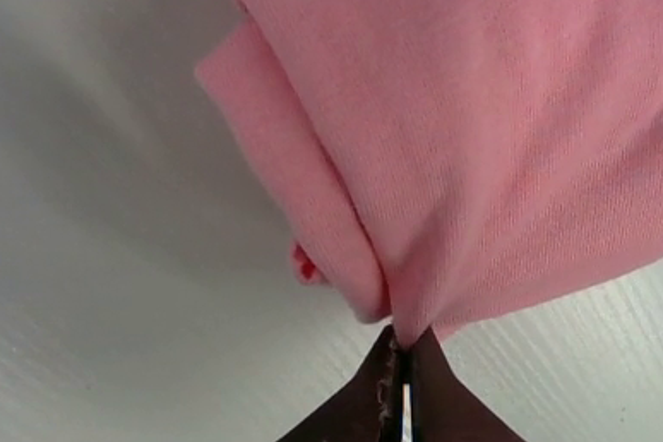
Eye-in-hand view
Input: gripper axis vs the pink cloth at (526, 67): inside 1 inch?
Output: no
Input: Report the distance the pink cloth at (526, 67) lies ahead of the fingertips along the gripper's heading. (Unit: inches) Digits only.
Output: 0.7
